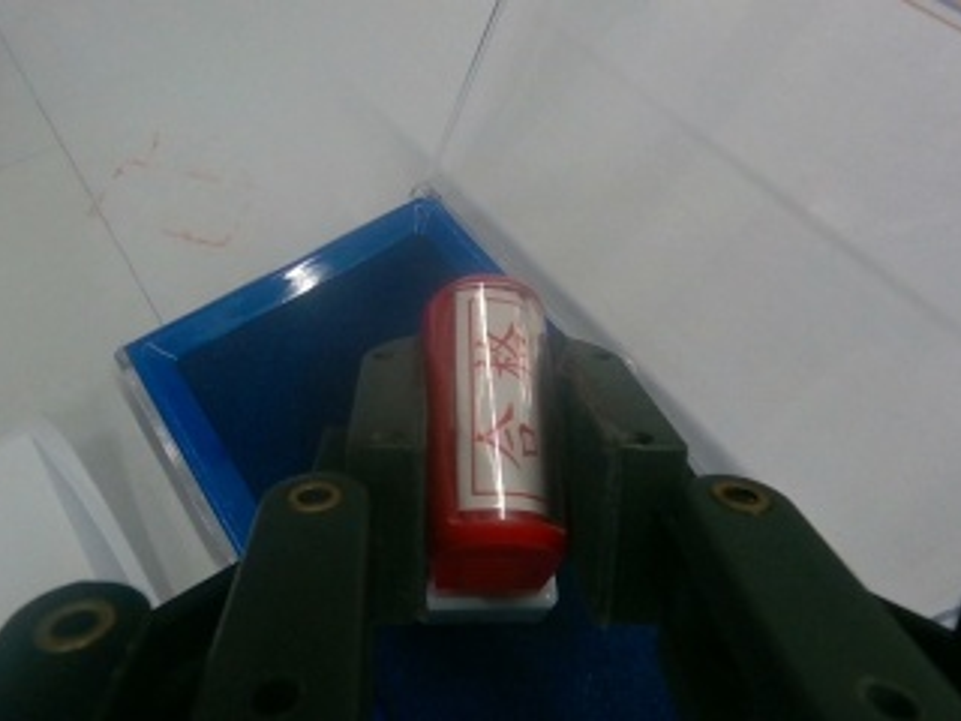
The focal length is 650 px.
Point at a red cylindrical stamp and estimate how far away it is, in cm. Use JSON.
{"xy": [497, 536], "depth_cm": 8.2}
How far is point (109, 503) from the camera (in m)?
0.142
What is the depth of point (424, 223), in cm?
16.3
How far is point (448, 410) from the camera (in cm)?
9.1
